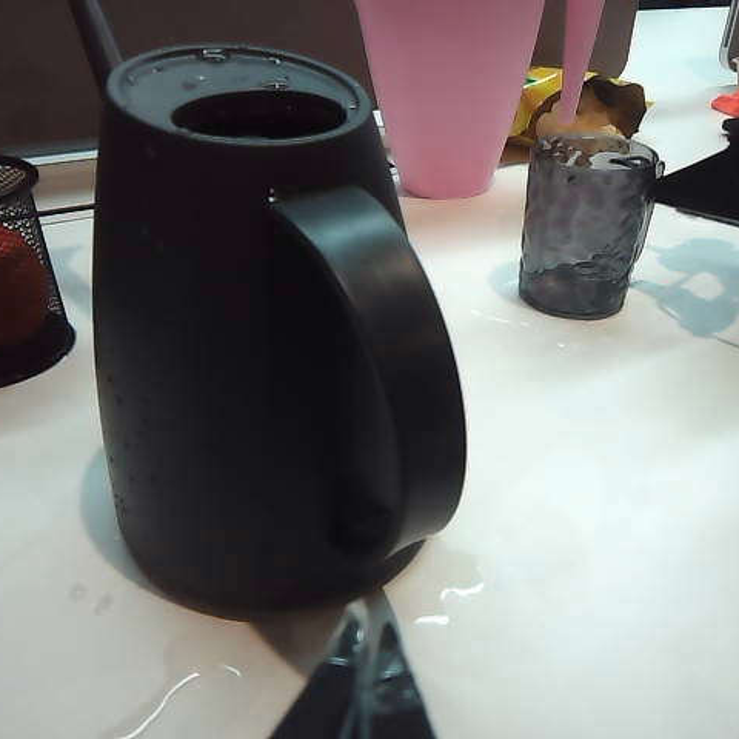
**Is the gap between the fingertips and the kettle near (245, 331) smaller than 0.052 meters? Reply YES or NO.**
NO.

